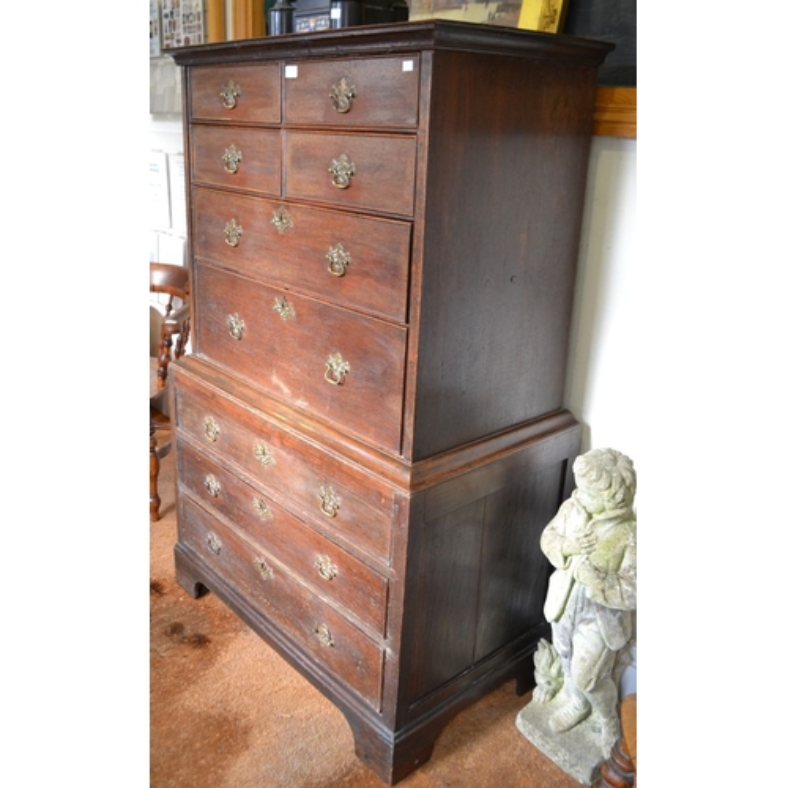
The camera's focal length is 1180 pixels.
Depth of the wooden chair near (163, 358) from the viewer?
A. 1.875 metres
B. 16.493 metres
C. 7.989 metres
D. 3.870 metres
D. 3.870 metres

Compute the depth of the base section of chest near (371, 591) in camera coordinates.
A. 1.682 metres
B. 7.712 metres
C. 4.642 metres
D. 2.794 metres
D. 2.794 metres

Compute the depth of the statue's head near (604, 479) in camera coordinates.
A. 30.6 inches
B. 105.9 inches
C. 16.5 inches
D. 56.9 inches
B. 105.9 inches

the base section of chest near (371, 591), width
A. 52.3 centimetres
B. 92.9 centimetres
B. 92.9 centimetres

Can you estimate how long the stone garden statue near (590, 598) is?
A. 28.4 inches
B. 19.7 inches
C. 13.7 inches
A. 28.4 inches

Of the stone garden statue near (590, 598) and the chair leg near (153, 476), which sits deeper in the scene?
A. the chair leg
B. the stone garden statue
A. the chair leg

